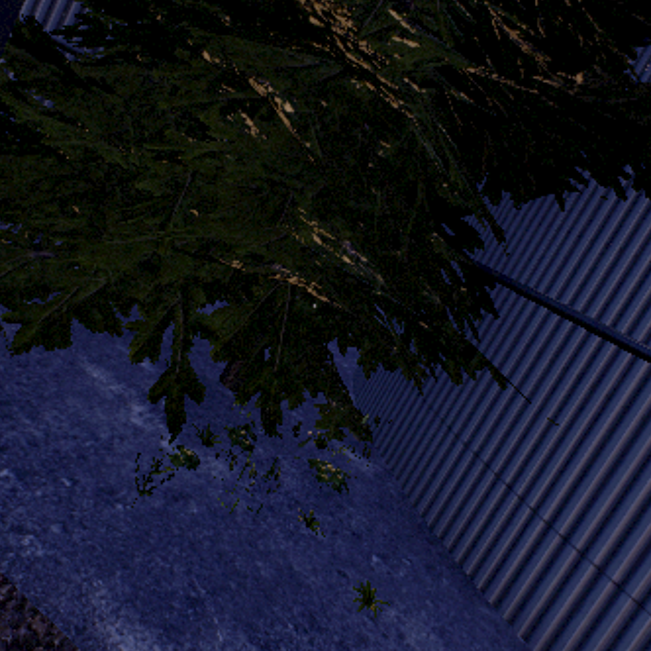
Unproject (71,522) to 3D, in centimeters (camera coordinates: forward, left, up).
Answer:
(415, 170, -130)

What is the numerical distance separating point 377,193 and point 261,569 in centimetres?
329

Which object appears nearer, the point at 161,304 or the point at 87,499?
the point at 87,499

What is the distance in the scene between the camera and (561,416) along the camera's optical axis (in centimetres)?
635

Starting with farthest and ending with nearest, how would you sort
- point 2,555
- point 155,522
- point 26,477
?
point 155,522 → point 26,477 → point 2,555

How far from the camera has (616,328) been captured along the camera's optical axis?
6.19m

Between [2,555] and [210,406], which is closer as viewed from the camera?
[2,555]

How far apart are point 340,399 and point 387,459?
5.90 ft

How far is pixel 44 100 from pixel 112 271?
417cm

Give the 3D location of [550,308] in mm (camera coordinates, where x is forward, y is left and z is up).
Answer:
(6877, -2375, 198)

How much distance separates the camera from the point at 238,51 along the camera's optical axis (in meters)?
5.23

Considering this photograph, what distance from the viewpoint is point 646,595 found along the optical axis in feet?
17.7

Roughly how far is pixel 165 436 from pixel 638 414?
4271mm

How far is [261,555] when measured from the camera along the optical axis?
4.98m

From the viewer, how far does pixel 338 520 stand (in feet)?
20.4

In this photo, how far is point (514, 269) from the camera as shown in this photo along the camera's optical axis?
7632 mm

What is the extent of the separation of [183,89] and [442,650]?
5544 mm

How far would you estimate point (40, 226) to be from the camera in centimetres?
672

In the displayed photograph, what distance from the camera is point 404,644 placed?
495 cm

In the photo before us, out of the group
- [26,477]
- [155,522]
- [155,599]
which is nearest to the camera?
[155,599]

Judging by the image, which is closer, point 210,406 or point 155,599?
point 155,599

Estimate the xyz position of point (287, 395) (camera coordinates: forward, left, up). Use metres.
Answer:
(6.54, 0.42, -0.71)

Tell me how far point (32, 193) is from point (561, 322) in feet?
20.0
